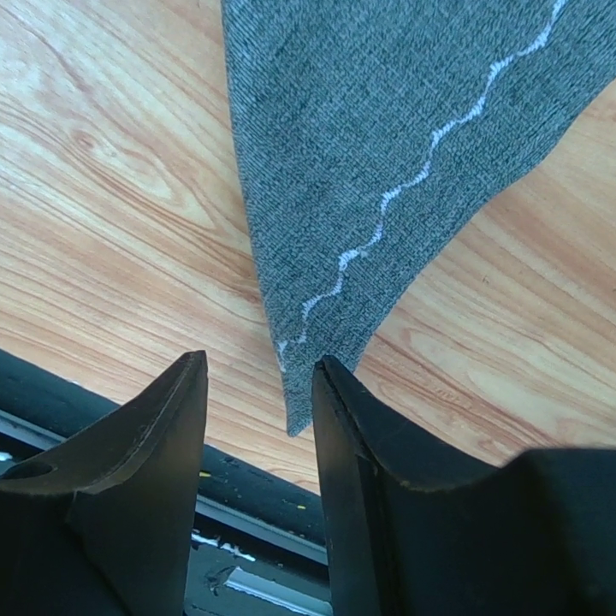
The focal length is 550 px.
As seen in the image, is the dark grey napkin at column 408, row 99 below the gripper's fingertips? no
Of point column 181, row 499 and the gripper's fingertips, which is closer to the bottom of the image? point column 181, row 499
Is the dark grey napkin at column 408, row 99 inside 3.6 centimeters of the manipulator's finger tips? no
